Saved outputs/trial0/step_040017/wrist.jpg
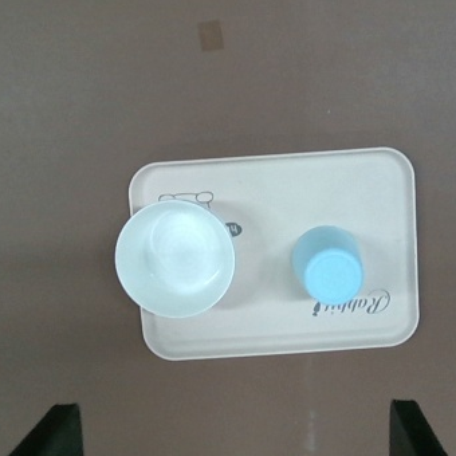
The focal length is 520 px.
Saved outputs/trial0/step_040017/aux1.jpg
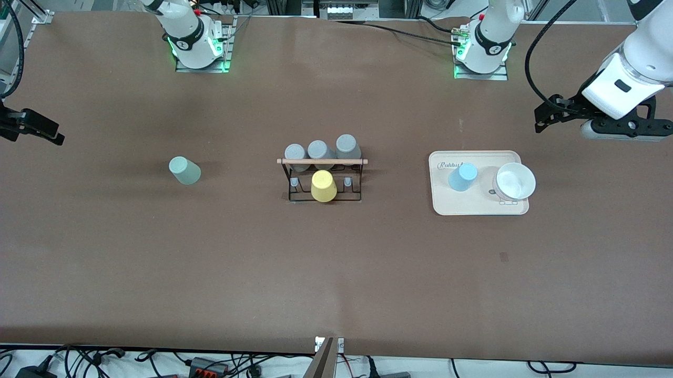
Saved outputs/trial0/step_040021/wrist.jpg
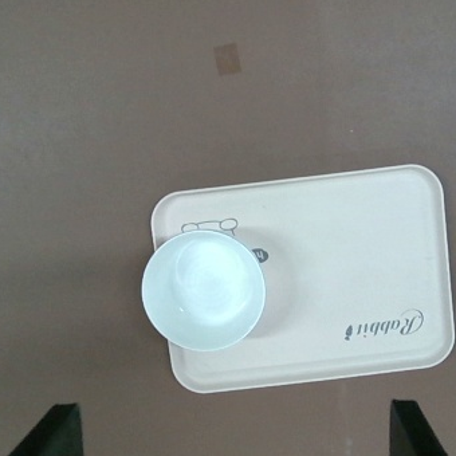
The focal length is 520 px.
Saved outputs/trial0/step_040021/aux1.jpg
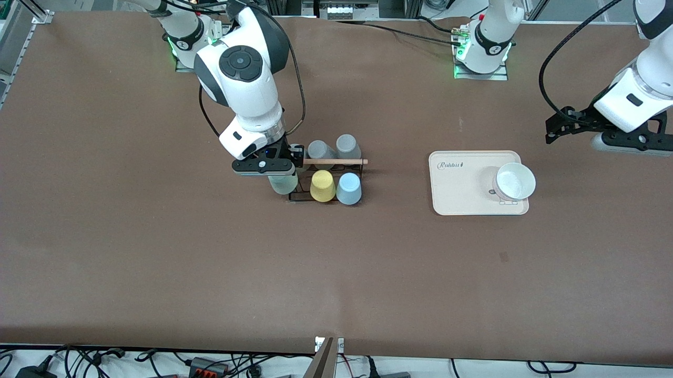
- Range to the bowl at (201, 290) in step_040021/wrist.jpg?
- 21.3 in
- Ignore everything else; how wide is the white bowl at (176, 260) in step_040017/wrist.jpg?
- 4.7 in
